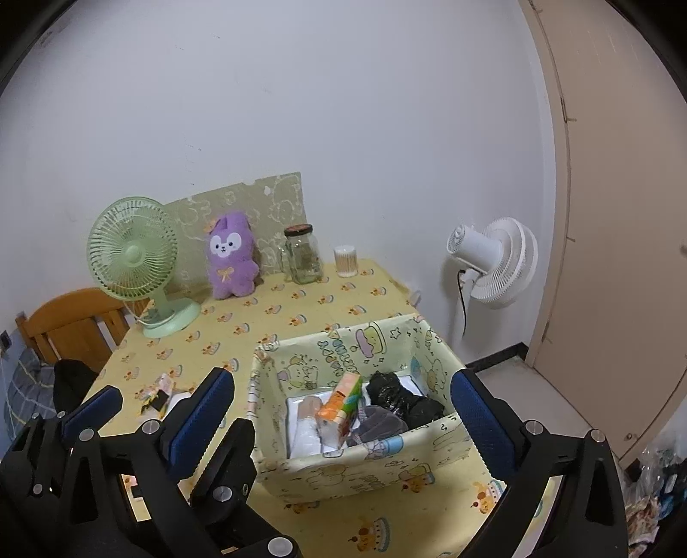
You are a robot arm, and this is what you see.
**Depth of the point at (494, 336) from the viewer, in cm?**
Close to 110.3 centimetres.

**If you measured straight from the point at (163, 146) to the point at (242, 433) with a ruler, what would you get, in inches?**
Looks like 30.7 inches.

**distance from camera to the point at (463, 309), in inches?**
That's 31.2 inches.

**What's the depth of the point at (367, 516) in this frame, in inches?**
Roughly 7.1 inches.

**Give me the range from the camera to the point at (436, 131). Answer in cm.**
I'd estimate 66.1 centimetres.

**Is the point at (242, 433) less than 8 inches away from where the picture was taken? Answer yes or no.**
Yes.

